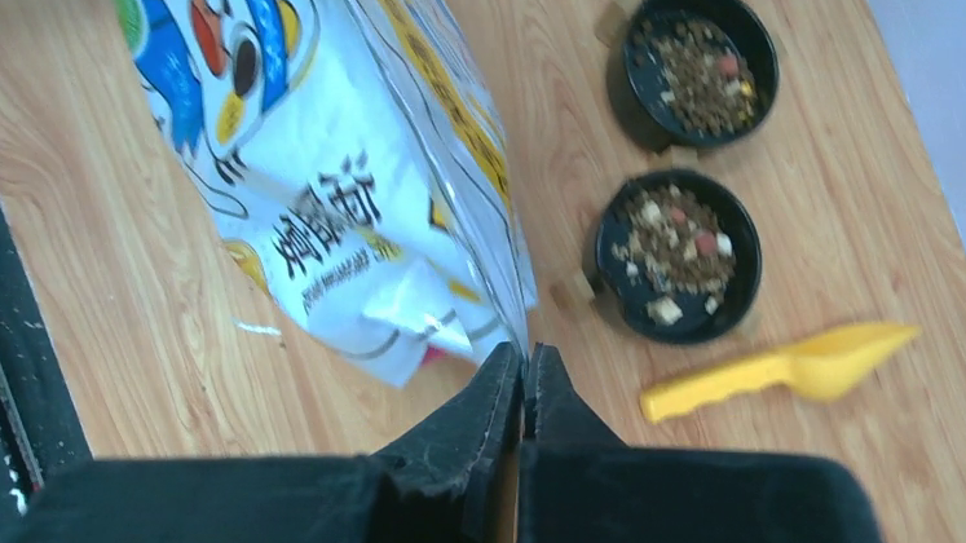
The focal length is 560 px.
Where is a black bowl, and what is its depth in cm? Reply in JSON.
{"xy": [702, 325], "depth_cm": 40.8}
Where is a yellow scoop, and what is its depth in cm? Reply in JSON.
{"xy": [824, 363], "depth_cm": 40.2}
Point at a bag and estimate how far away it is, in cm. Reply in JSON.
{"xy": [325, 115], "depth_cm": 17.8}
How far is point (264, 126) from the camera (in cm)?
19.4
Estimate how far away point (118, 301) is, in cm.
35.0
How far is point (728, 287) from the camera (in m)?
0.417
